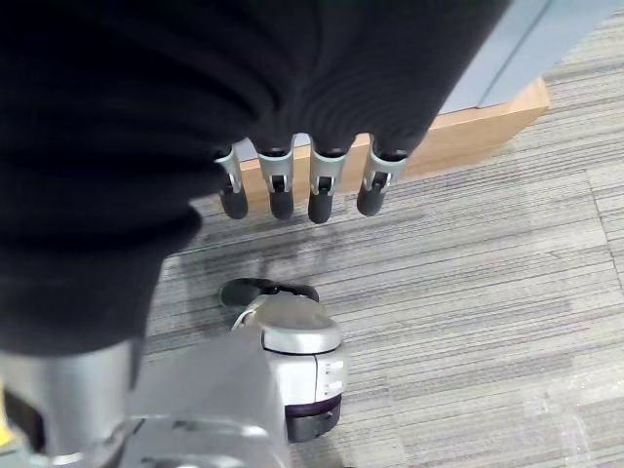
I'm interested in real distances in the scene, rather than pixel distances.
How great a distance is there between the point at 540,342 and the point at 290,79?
0.668 metres

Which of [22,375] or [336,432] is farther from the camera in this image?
[336,432]

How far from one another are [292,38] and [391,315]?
550 millimetres

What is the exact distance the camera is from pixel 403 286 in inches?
22.02

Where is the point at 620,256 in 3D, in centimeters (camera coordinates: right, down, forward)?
(56.6, 1.5, 53.2)

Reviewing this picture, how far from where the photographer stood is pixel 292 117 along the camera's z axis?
9.3cm

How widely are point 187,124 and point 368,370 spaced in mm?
573

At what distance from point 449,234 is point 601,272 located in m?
0.265

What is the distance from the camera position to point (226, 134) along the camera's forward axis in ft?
0.241

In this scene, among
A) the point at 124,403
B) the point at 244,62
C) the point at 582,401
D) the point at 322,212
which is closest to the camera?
the point at 244,62

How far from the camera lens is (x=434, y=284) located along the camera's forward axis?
55.6cm

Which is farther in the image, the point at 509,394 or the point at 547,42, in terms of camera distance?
the point at 509,394

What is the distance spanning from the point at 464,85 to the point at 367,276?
0.334 meters

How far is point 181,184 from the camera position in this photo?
6.8 cm

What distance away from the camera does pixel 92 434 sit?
92 mm

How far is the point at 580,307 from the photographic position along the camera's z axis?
0.537 meters

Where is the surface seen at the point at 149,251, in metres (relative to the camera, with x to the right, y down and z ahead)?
(-0.032, 0.001, 0.067)

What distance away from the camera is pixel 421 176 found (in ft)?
1.862

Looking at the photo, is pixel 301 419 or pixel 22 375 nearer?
pixel 22 375

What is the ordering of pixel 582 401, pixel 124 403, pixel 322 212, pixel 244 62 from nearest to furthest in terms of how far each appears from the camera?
pixel 244 62
pixel 124 403
pixel 322 212
pixel 582 401

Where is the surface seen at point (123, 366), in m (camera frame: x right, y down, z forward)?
(-0.049, 0.033, 0.088)

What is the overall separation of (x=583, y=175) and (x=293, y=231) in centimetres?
52.1

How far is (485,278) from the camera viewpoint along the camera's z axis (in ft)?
1.807
